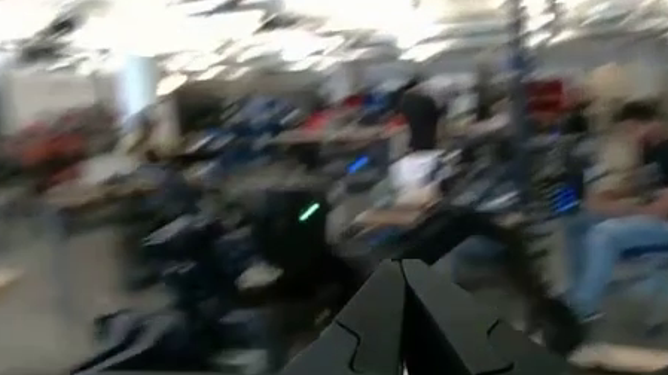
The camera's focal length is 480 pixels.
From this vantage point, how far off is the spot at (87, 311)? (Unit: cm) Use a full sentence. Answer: The spot at (87, 311) lies at roughly 339.6 centimetres from the camera.
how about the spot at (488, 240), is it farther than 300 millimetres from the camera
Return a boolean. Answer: true
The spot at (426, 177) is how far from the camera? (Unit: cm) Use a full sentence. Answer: The camera is separated from the spot at (426, 177) by 273.1 centimetres.
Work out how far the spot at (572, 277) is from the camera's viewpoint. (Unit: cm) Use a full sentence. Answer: The distance from the camera to the spot at (572, 277) is 264.5 centimetres.
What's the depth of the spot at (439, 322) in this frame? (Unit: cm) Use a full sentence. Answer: From the lens, the spot at (439, 322) is about 7.5 centimetres away.
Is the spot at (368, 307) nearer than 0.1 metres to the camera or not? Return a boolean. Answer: true
